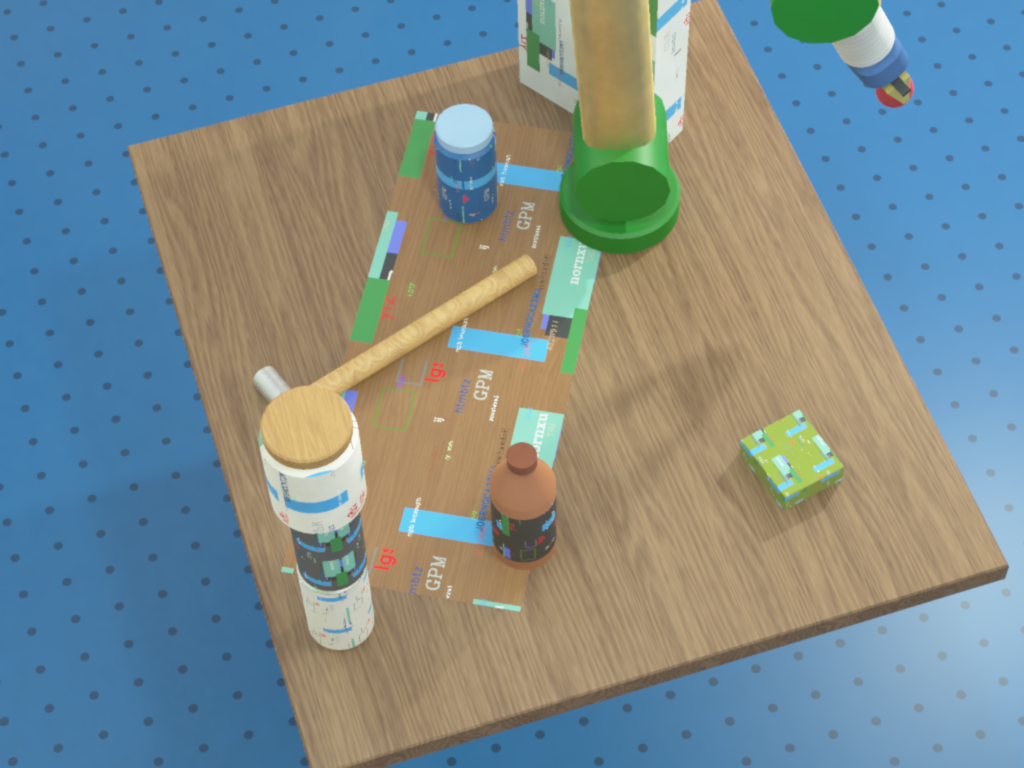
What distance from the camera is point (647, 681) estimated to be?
2.205 meters

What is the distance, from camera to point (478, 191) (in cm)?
246.6

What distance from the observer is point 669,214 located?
2.474 m

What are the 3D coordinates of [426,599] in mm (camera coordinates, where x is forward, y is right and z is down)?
(2246, -86, 216)

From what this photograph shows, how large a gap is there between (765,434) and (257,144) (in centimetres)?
70.1

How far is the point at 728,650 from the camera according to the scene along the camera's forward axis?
2.208 metres

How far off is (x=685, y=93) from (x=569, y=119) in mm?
141

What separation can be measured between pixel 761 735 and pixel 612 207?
0.790 metres

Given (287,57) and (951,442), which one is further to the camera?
(287,57)

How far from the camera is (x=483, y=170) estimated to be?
2.442m

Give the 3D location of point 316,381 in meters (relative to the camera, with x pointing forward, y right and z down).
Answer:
(2.372, -0.207, -0.003)

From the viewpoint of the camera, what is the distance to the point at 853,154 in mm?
3385

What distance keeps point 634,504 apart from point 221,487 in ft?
3.060

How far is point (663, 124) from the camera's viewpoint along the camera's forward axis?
2433 millimetres

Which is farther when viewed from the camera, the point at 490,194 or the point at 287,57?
the point at 287,57

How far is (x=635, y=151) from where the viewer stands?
93.61 inches

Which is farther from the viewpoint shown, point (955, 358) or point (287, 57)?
point (287, 57)
